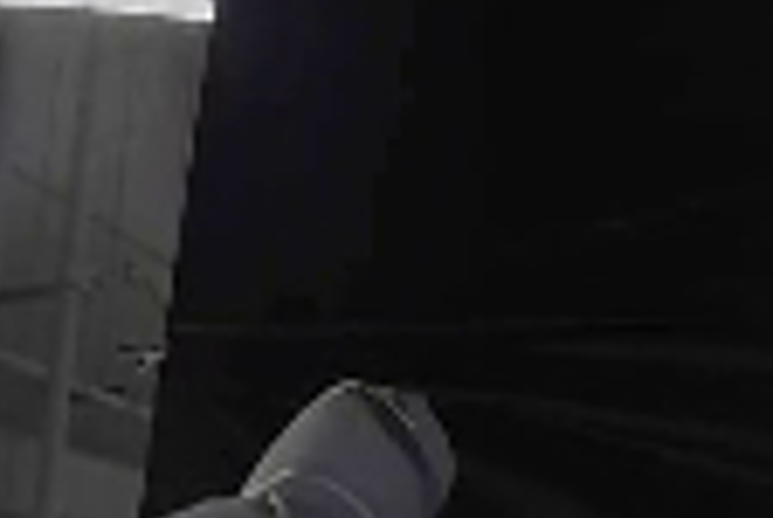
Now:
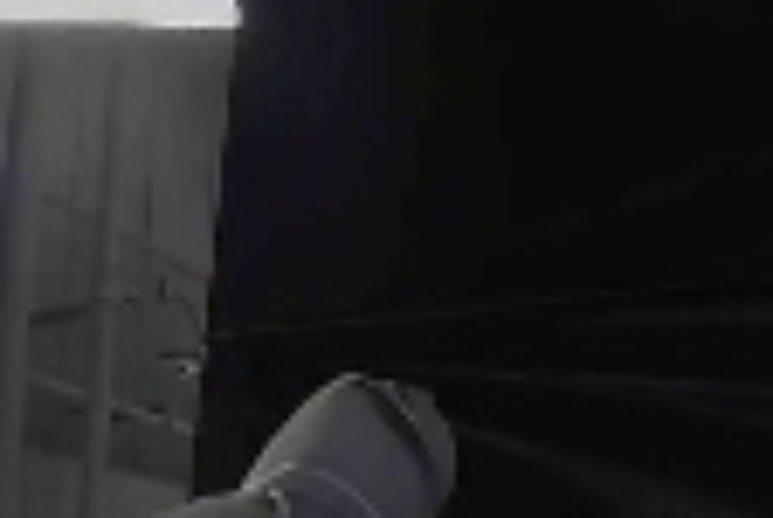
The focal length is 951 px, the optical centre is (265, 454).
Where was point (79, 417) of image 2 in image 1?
[39, 396]
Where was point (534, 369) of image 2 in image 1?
[484, 392]
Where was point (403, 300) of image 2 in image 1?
[360, 312]
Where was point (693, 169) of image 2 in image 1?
[651, 206]
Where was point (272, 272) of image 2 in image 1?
[233, 274]
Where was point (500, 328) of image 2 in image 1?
[453, 348]
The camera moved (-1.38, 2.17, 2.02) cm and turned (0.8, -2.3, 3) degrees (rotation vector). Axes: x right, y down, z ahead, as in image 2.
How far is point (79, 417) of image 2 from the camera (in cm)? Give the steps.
Same point in image 1: (39, 396)
Lens distortion: too large to triangulate
Estimated depth ≈ 260.7 cm
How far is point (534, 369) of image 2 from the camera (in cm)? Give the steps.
Same point in image 1: (484, 392)
Lens distortion: too large to triangulate
Estimated depth ≈ 111.4 cm
